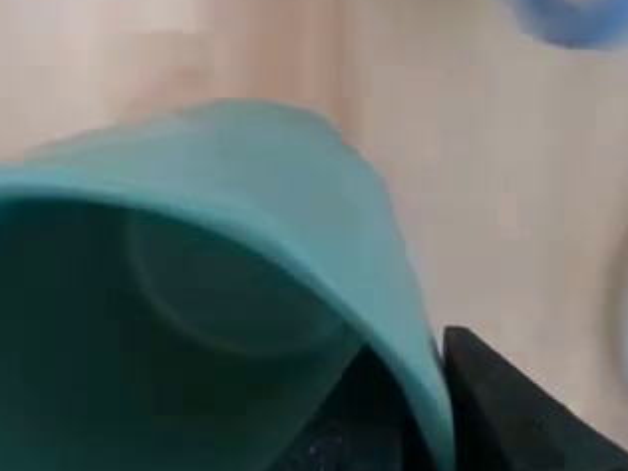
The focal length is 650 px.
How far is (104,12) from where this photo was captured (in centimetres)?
31.5

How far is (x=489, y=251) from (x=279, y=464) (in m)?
0.163

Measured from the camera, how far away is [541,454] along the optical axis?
0.209 feet

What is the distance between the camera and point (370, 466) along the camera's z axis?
6.2cm

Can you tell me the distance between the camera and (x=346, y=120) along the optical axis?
341 millimetres

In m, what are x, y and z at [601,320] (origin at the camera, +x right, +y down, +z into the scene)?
(0.100, 0.030, 0.220)

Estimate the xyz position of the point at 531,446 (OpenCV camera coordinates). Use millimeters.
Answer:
(23, 22, 65)

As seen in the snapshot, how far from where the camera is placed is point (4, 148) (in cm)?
31.8

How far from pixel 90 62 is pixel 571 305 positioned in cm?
24.3

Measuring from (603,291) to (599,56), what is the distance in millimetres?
77

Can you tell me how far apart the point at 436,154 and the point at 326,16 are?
0.483ft

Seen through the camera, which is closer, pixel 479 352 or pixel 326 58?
pixel 479 352

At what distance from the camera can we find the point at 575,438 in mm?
67

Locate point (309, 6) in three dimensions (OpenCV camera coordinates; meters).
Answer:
(-0.002, -0.114, 0.329)

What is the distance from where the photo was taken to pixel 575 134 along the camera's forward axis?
206 millimetres

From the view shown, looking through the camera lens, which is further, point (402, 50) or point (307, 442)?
point (402, 50)

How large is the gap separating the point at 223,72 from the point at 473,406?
0.279 meters

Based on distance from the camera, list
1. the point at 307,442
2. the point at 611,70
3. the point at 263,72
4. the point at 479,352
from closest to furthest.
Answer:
1. the point at 307,442
2. the point at 479,352
3. the point at 611,70
4. the point at 263,72

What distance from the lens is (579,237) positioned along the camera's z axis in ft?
0.698

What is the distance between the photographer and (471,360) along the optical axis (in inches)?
3.57

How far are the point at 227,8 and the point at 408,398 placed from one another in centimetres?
28.3

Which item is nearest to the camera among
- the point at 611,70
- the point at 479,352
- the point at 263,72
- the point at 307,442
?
the point at 307,442

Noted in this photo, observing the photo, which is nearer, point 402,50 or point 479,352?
point 479,352
